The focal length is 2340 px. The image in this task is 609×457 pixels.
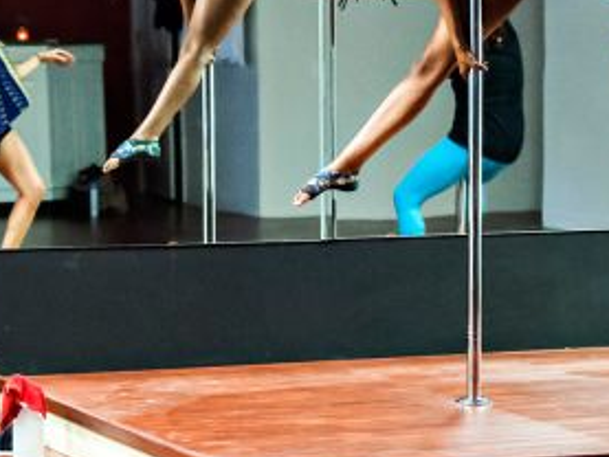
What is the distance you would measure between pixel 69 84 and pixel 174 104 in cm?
41

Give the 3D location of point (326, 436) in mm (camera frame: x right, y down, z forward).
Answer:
(70, 665, 7531)

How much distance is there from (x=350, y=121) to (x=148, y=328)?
1.15 m

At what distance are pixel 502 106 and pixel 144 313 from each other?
1.67m

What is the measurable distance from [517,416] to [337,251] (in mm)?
1737

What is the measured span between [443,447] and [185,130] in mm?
2215

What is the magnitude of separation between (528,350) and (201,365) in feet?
4.53

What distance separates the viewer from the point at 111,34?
894cm

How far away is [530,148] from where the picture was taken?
9514 mm

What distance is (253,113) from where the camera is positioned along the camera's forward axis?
29.9ft

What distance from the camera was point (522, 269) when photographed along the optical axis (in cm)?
969

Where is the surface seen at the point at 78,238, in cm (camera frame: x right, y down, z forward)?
(-88, 4, 908)

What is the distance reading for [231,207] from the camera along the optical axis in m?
9.20

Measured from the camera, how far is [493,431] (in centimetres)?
760

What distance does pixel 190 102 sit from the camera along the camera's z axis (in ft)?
29.8

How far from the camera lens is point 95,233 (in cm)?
910

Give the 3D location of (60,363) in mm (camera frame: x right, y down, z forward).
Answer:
(-959, 531, 9196)

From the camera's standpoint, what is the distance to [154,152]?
898 cm
